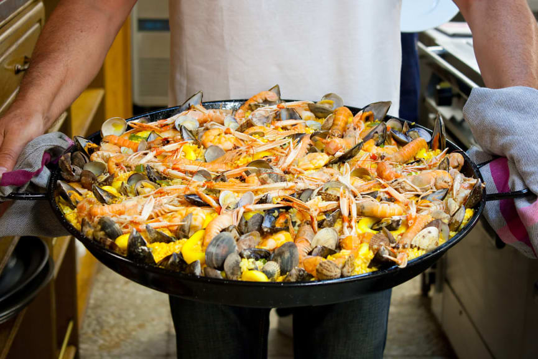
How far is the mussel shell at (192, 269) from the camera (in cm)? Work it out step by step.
Edge pixels: (185, 270), (202, 270)
Real size ~ 2.2 cm
Size in pixels = 202 - 185 = 17 px
Focal length ~ 570 px
Distance from the camera = focal length * real size / size in pixels = 570 * 2.2 / 17 = 73.8 cm
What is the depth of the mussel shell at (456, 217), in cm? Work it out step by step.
Edge pixels: (463, 205), (452, 230)
Real size ~ 4.2 cm
Size in pixels = sqrt((463 - 452)**2 + (230 - 205)**2) = 27 px
Distance from the camera = focal length * real size / size in pixels = 570 * 4.2 / 27 = 88.7 cm
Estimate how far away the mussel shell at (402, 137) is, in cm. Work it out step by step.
Edge pixels: (390, 129), (407, 143)
Real size ~ 4.7 cm
Size in pixels = sqrt((407 - 390)**2 + (143 - 129)**2) = 22 px
Distance from the camera = focal length * real size / size in pixels = 570 * 4.7 / 22 = 121.8 cm
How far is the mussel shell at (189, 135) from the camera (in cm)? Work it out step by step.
Edge pixels: (179, 129), (200, 145)
Real size ~ 5.4 cm
Size in pixels = sqrt((200 - 179)**2 + (145 - 129)**2) = 26 px
Distance from the camera = focal length * real size / size in pixels = 570 * 5.4 / 26 = 118.4 cm
